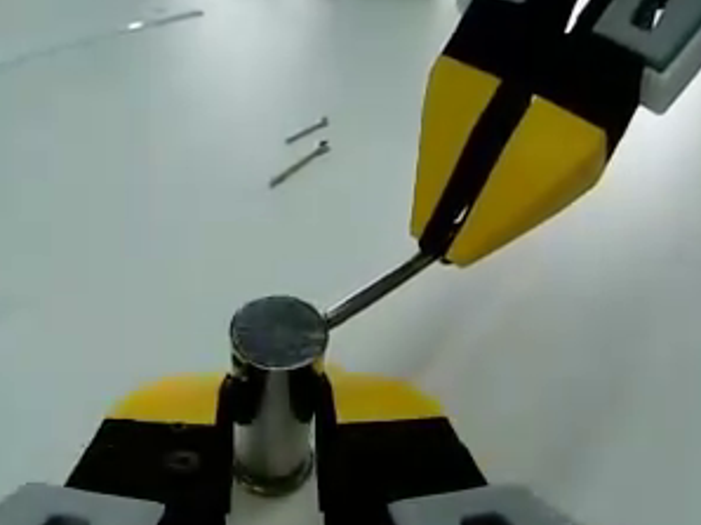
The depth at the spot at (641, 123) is 38.5 centimetres.
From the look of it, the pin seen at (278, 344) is 9.8 centimetres from the camera.
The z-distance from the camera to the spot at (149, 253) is 19.7 centimetres.
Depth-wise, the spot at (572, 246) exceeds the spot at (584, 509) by 10.4 centimetres.
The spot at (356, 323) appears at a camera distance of 18.7 centimetres.
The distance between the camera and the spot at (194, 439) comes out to 8.4 centimetres.
